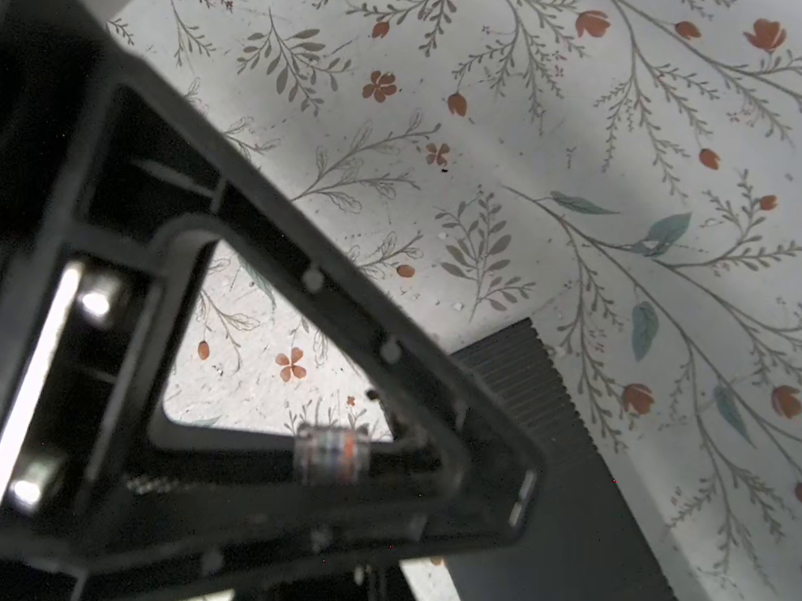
### If depth keying removed only the more distant of the switch and the plug, would the plug stay in the picture?
Yes.

### Is it true that the switch is anywhere but the right half of the image?
No.

### Flicking between left and right images of a stereo camera here, which would appear to jump more: the plug or the switch?
The plug.

### To make the plug's bounding box enclose the switch as well, do you extend it on the right or left side?
Right.

### If you crop this photo a little at a time from the bottom edge, which of the switch or the plug gets cut off first?
The switch.

